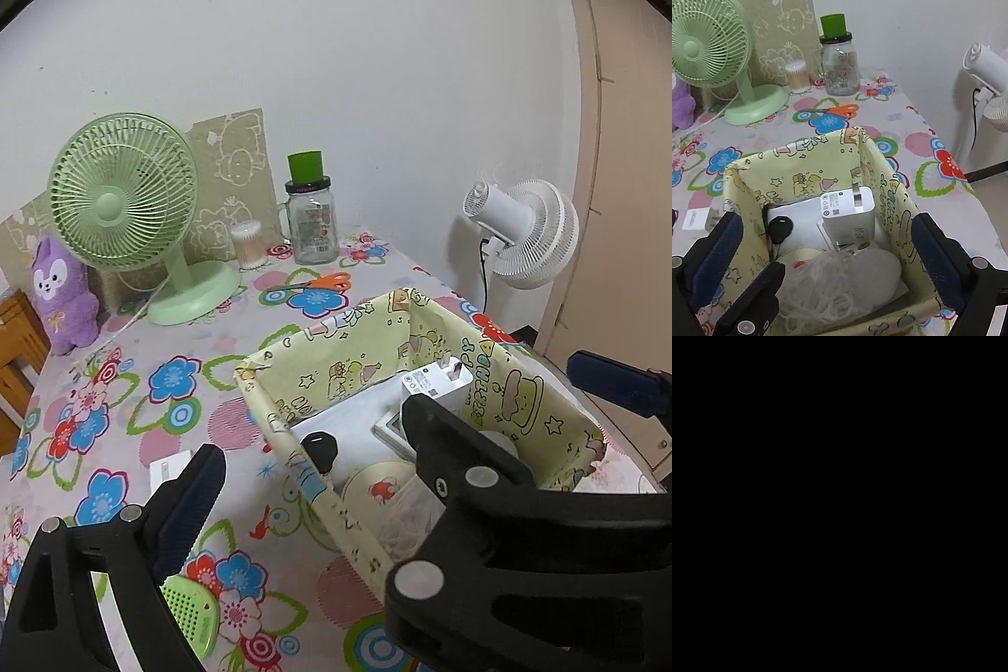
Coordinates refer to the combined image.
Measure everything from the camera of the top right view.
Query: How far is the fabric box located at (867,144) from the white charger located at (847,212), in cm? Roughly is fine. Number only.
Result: 7
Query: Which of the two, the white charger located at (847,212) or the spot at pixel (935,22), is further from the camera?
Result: spot at pixel (935,22)
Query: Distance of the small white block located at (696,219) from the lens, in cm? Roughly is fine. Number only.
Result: 27
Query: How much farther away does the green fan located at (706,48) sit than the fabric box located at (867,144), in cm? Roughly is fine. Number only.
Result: 8
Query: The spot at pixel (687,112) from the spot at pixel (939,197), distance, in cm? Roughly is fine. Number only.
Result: 62
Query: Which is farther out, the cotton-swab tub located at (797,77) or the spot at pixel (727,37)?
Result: cotton-swab tub located at (797,77)
